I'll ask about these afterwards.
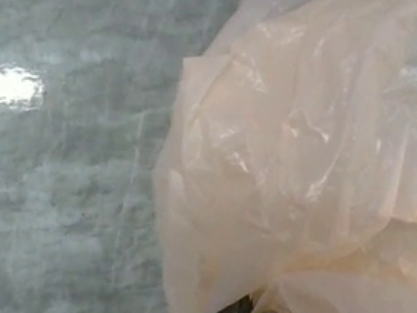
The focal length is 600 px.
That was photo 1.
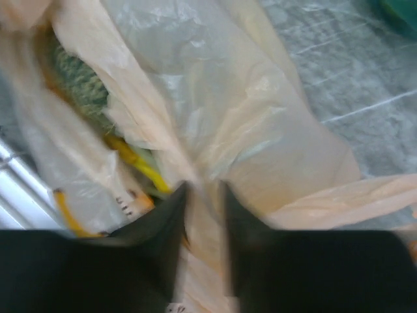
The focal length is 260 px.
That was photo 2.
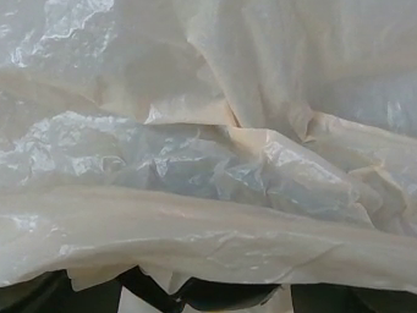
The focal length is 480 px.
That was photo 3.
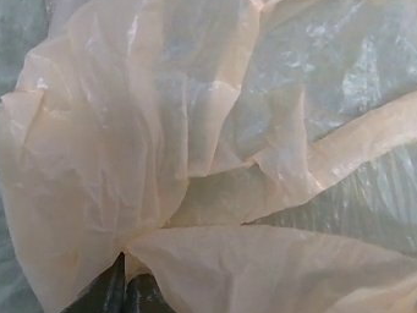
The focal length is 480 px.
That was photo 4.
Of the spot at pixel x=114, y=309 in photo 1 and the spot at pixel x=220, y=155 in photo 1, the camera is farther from the spot at pixel x=114, y=309 in photo 1.
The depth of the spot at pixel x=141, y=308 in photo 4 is 3.8 in.
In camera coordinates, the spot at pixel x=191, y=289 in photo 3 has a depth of 4.7 in.
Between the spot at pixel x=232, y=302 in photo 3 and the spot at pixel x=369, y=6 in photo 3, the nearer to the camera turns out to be the spot at pixel x=232, y=302 in photo 3.
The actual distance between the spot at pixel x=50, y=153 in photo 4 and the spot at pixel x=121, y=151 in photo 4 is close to 1.0 in.
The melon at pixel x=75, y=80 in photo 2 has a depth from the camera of 6.4 in.
